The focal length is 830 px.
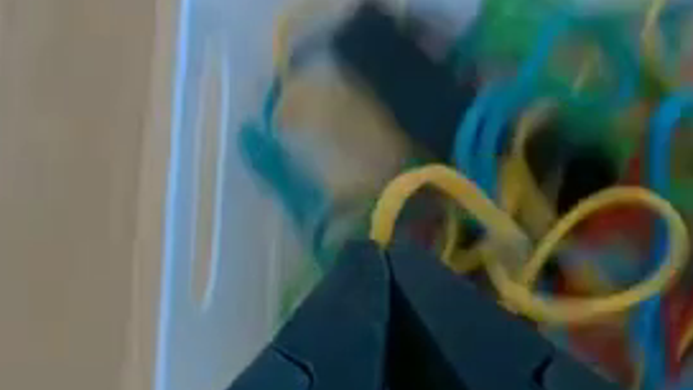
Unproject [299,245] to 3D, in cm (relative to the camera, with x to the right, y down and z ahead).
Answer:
(-1.4, 1.4, 23.2)

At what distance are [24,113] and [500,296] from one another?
0.147m

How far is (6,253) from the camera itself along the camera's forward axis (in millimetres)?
237

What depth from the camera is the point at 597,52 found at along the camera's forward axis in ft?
0.692

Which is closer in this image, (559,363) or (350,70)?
(559,363)

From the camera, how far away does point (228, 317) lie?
0.234 meters

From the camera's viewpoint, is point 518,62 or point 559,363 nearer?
point 559,363

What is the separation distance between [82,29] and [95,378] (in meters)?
0.102

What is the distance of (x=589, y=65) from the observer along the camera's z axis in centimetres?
20.8

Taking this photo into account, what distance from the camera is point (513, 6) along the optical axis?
0.222 m

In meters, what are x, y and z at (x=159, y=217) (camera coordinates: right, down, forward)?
(-0.055, 0.006, 0.237)

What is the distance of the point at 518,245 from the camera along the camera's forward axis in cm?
19.0

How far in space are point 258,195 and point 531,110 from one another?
8.1 cm

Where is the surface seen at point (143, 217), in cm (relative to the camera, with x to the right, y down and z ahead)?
(-5.9, 0.6, 23.6)

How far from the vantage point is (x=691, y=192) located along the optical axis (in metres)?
0.201

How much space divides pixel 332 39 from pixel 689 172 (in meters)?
0.093

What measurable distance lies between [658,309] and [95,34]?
170mm

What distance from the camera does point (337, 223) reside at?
22.4cm

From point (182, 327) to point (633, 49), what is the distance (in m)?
0.142

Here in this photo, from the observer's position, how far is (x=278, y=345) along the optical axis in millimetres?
76
